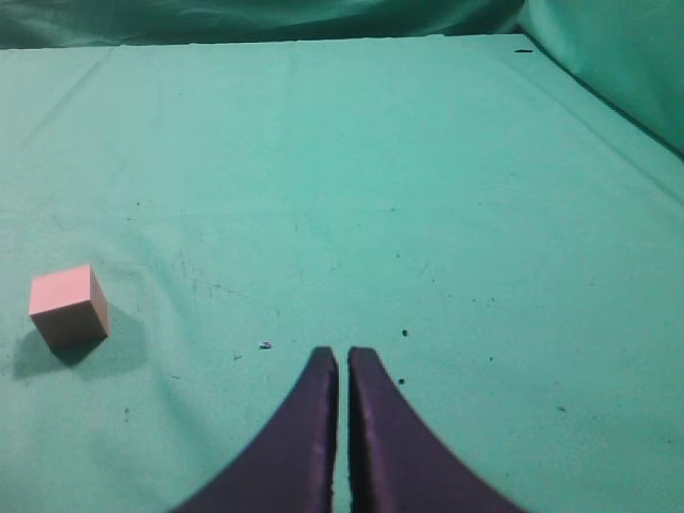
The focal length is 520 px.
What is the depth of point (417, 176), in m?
0.376
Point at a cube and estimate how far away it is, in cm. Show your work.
Position in the image: (67, 307)
Edge pixels: (59, 272), (75, 342)
Size in pixels = √((75 - 59)² + (342 - 272)²) = 72 px
Physical size ≈ 3.7 cm
Distance = focal length × physical size / size in pixels = 520 × 3.7 / 72 = 26.7 cm
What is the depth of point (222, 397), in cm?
24.8
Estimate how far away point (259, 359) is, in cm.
26.3
